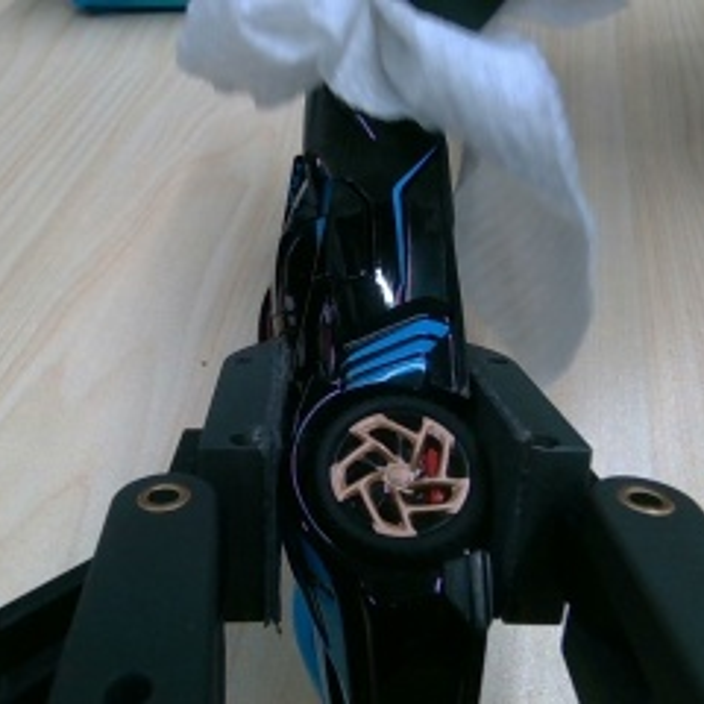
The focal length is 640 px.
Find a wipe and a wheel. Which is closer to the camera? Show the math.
Wipe: pixel (418, 68), depth ~ 10.4 cm
Wheel: pixel (397, 485), depth ~ 7.8 cm
Comparison: 7.8 < 10.4
Answer: wheel
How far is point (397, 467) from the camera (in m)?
0.078
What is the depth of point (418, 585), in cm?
7.6
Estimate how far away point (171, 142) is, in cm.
23.3
